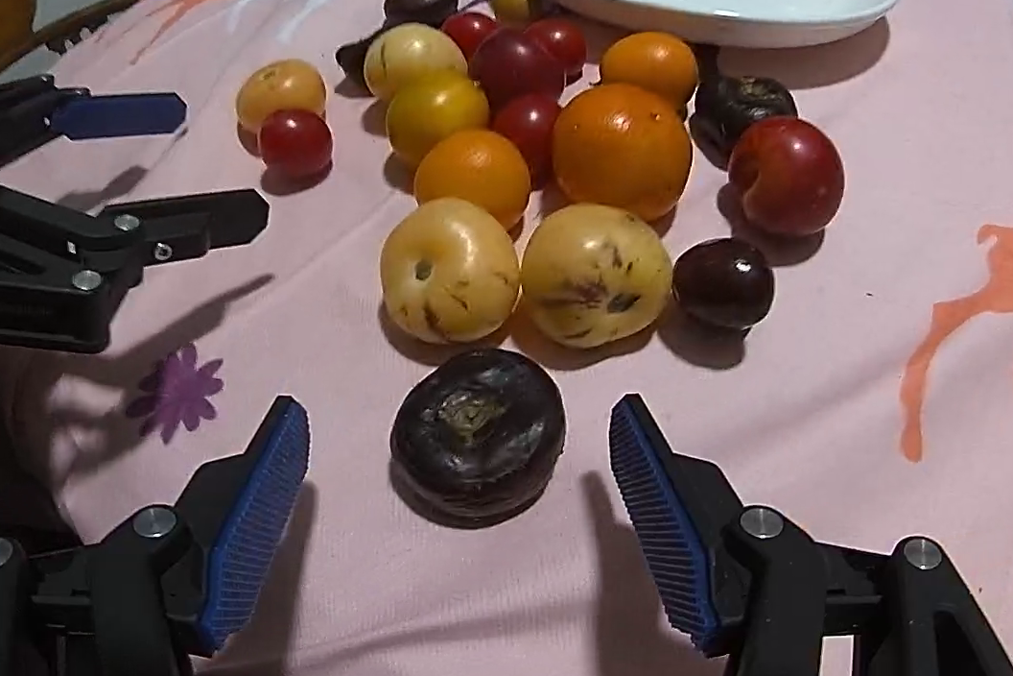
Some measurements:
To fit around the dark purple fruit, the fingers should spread 0.042 m.
